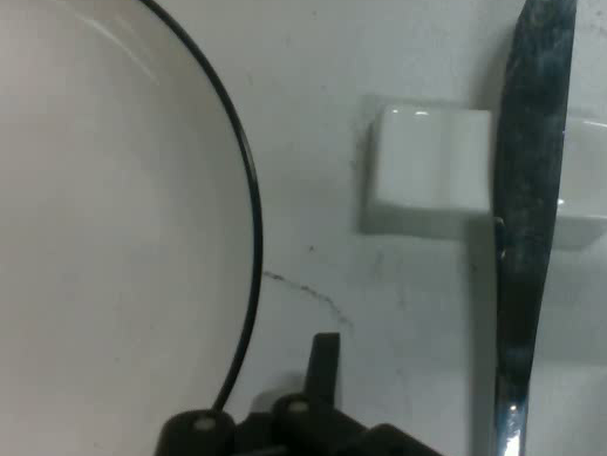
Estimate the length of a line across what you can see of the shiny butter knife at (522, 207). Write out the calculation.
True size ≈ 1.7 cm
Opposite edges: (493, 205), (556, 210)
Size in pixels = √((556 - 493)² + (210 - 205)²) = 63 px
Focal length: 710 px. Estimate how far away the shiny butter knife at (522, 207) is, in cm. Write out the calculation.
Depth = focal length · true size / size in pixels = 710 · 1.7 / 63 = 19.2 cm
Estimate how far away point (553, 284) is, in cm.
21.1
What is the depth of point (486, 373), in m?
0.21
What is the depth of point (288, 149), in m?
0.21
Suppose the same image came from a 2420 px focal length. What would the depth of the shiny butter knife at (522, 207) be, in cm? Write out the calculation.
Depth = focal length · true size / size in pixels = 2420 · 1.7 / 63 = 65.3 cm
